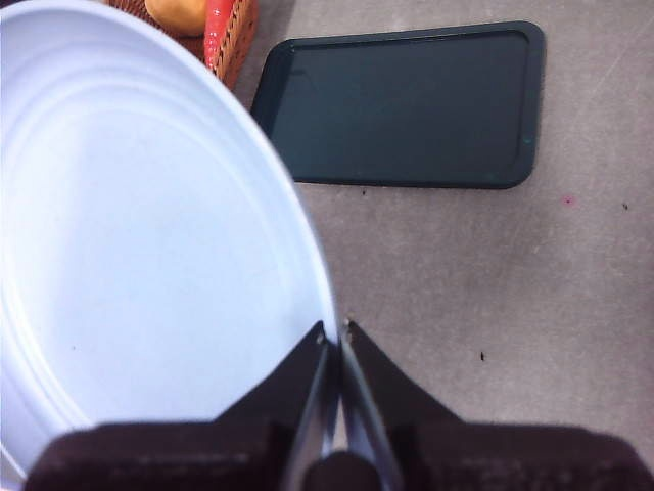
[request] I'd like the distance from the camera to the spot at 487,163.
(1) 19 cm
(2) 37 cm
[reply] (2) 37 cm
[request] The spot at 499,171 closer than the spot at 35,364?
(1) Yes
(2) No
[reply] (2) No
[request] Is the spot at 547,86 farther from the camera than the spot at 562,330, or is it the other way around?
(1) the spot at 562,330
(2) the spot at 547,86
[reply] (2) the spot at 547,86
[request] the camera and the spot at 413,446 more than 2.4 cm apart?
(1) No
(2) Yes
[reply] (2) Yes
[request] Find the depth of the spot at 635,40.
(1) 62 cm
(2) 23 cm
(3) 38 cm
[reply] (3) 38 cm
